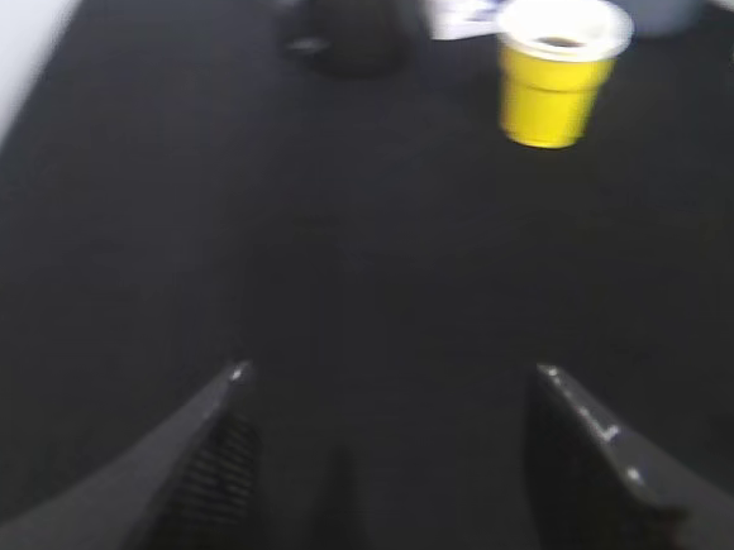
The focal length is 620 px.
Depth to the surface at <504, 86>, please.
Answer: Depth: 18.4 inches.
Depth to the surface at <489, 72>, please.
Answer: Depth: 18.9 inches.
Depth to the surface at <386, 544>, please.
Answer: Depth: 10.6 inches.
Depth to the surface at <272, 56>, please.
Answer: Depth: 19.5 inches.
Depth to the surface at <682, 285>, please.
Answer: Depth: 13.8 inches.
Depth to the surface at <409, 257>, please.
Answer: Depth: 14.4 inches.
